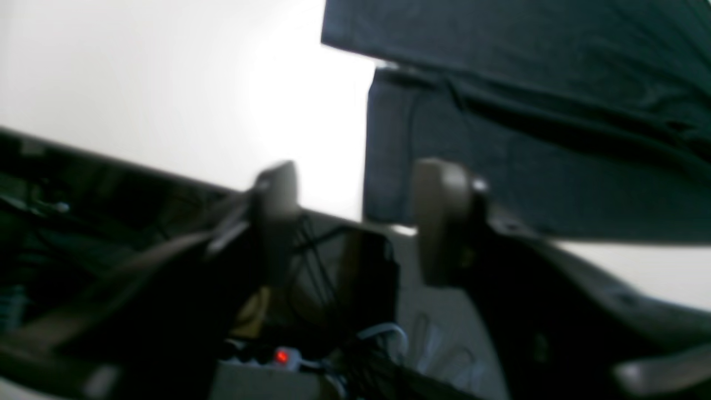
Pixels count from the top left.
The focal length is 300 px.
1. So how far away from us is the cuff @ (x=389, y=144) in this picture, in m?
0.179m.
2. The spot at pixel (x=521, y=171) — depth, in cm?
19.1cm.
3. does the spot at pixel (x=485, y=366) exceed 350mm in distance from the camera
Yes.
